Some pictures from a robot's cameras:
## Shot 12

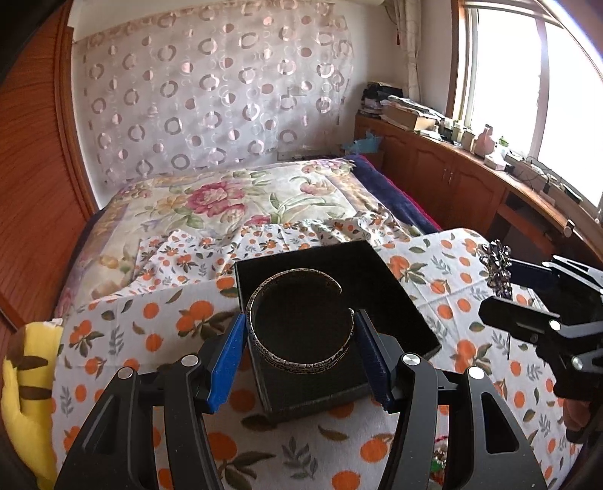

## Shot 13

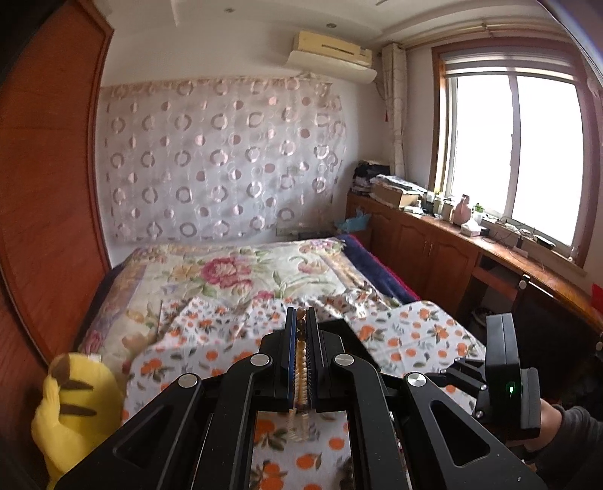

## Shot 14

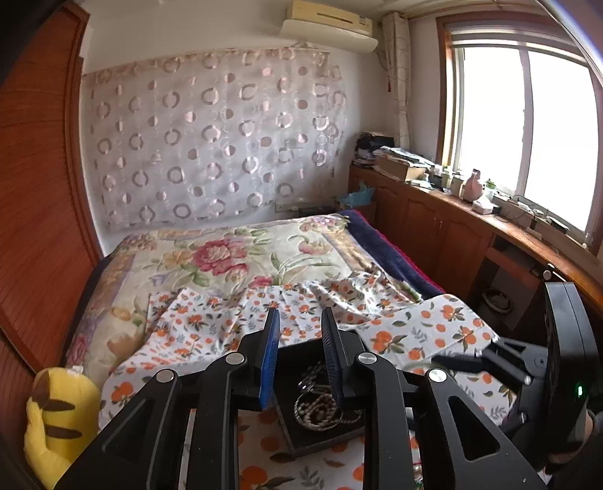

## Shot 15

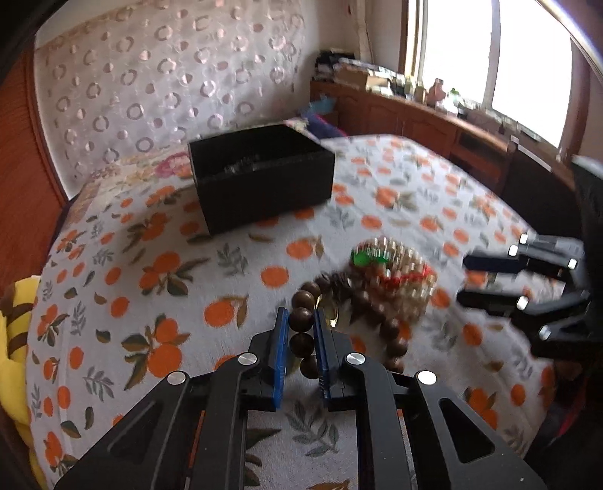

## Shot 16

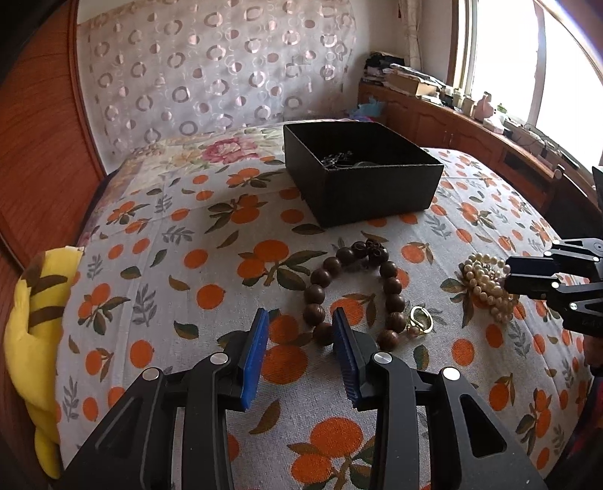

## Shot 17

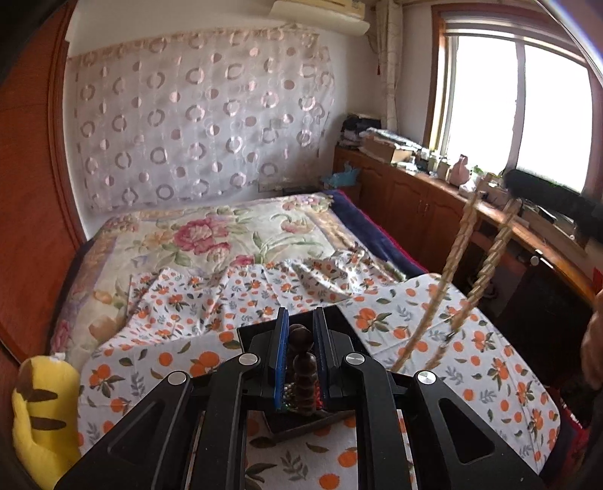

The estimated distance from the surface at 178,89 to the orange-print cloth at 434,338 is 204.1 cm.
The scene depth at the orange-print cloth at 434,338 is 29.8 cm.
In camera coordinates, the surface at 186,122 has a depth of 148.3 cm.
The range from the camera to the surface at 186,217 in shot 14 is 184.9 cm.
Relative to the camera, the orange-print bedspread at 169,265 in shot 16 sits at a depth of 17.1 cm.
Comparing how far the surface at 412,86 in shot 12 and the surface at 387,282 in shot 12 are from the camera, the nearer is the surface at 387,282 in shot 12.
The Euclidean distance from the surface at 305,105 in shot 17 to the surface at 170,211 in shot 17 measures 142.8 cm.
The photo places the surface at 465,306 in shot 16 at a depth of 14.2 cm.
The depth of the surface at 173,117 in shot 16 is 150.3 cm.
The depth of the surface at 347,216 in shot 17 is 124.9 cm.
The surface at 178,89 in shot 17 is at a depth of 130.4 cm.
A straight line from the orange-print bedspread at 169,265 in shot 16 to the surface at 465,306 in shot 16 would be 23.9 cm long.
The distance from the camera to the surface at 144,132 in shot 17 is 136.0 cm.
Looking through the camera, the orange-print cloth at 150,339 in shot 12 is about 18.3 cm away.
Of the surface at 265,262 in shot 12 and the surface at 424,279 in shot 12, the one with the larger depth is the surface at 424,279 in shot 12.
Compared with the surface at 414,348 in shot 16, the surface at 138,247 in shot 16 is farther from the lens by 6.1 cm.
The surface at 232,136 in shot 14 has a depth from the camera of 169.5 cm.
